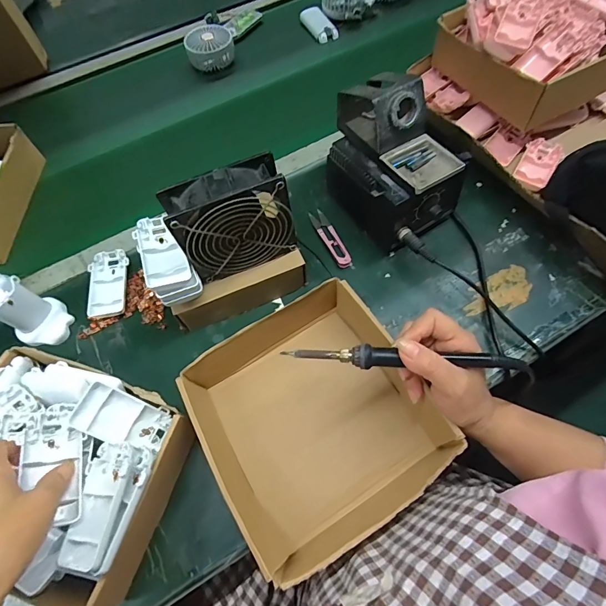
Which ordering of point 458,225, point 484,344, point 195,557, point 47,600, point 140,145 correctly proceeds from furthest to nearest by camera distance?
1. point 140,145
2. point 458,225
3. point 484,344
4. point 195,557
5. point 47,600

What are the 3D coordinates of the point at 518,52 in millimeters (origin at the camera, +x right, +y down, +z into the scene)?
(280, -326, 499)

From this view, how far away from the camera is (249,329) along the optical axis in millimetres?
404

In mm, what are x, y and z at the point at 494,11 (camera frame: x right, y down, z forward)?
(267, -407, 537)

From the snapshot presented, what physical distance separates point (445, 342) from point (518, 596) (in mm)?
181

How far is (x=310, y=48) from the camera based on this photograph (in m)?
0.754

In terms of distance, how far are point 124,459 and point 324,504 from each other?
20.2 centimetres

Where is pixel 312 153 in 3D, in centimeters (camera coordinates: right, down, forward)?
(1.5, -22.9, 59.0)

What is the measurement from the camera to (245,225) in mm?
391

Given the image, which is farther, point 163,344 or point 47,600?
point 163,344

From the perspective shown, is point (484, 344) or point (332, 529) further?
point (484, 344)

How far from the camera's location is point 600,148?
45.3 centimetres

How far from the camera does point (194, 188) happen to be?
0.366 m

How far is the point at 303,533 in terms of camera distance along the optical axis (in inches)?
14.98

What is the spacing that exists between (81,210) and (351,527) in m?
0.640

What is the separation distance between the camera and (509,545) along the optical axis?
24.5 cm

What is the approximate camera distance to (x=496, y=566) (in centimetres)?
23.6

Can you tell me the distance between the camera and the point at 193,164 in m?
0.737

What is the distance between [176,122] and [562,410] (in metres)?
1.422

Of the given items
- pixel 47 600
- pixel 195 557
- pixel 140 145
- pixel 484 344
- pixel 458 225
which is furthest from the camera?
pixel 140 145

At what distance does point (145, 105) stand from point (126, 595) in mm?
774

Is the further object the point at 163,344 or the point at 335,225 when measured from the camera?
the point at 335,225

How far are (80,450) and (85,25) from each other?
967 millimetres
